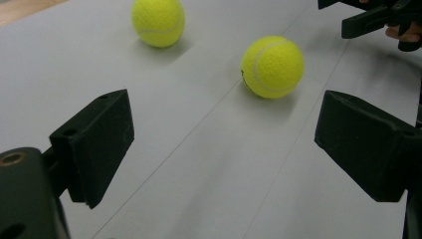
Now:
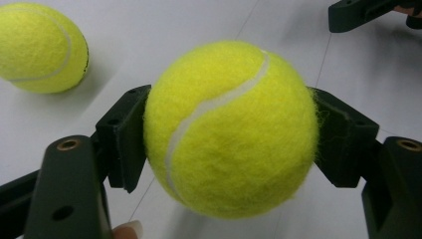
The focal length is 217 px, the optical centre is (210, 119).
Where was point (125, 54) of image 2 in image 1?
[201, 35]
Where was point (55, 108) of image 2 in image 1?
[155, 56]
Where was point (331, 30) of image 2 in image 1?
[343, 36]
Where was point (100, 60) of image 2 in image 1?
[184, 36]
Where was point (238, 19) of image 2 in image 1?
[278, 29]
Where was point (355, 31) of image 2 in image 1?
[362, 51]
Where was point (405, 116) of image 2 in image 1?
[389, 105]
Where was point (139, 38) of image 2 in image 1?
[210, 28]
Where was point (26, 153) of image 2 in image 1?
[138, 76]
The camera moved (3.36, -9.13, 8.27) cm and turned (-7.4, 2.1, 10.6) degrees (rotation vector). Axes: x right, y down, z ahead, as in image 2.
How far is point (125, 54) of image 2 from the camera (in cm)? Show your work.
Same point in image 1: (201, 35)
Lens distortion: small
Corrected for the turn = (201, 35) rotated by (7.4, -2.1, -10.6) degrees = (173, 5)
Parallax in y = 5 - 54 = -49 px
Pixels from centre = 5 - 119 = -114 px
Depth = (focal length × move down - pixels from centre × move ahead) / parallax = (217 × (-9.13) - (-114) × 8.27) / (-49) = (-1981.21 - (-942.78)) / (-49) = -1038.43 / (-49) = 21.2 cm
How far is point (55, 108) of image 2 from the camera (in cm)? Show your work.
Same point in image 1: (155, 56)
Lens distortion: small
Corrected for the turn = (155, 56) rotated by (7.4, -2.1, -10.6) degrees = (130, 36)
Parallax in x = 130 - 55 = 75 px
Pixels from centre = 130 - 210 = -80 px
Depth = (focal length × move right - pixels from centre × move ahead) / parallax = (217 × 3.36 - (-80) × 8.27) / 75 = (729.12 - (-661.6)) / 75 = 1390.72 / 75 = 18.5 cm
